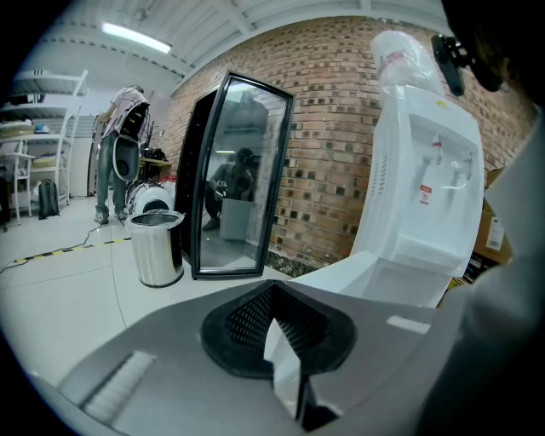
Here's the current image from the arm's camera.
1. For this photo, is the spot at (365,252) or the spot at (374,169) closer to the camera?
Between the spot at (365,252) and the spot at (374,169), the one more in the foreground is the spot at (365,252).
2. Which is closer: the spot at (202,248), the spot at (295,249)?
Between the spot at (295,249) and the spot at (202,248), the nearer to the camera turns out to be the spot at (202,248).
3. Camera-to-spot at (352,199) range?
Seen from the camera, the spot at (352,199) lies at a depth of 59.0 cm.
